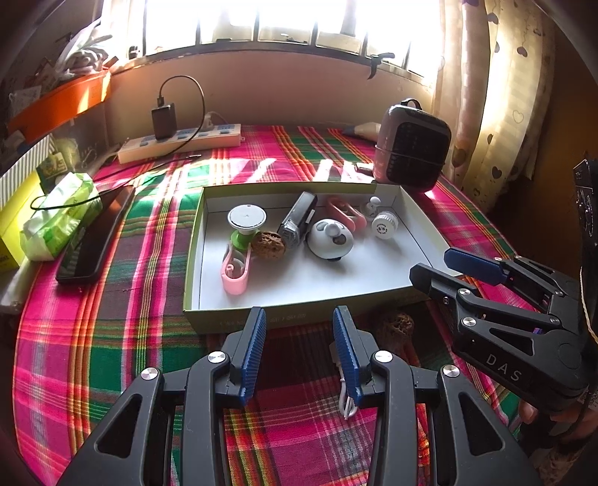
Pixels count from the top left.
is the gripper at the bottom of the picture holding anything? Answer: no, its jaws are open and there's nothing gripped between them.
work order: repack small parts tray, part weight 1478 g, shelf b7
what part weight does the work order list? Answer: the work order lists a part weight of 1478 g.
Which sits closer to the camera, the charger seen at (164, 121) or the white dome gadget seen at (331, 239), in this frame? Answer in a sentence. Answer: Of the charger seen at (164, 121) and the white dome gadget seen at (331, 239), the camera is closer to the white dome gadget.
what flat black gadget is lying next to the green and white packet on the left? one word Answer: phone
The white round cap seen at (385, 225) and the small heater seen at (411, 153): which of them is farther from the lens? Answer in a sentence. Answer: Comparing the white round cap seen at (385, 225) with the small heater seen at (411, 153), the object at greater depth is the small heater.
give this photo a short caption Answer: robot grippers by a box of small items
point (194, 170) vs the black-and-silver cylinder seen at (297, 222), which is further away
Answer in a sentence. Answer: Between point (194, 170) and the black-and-silver cylinder seen at (297, 222), the greater distance from the camera belongs to point (194, 170).
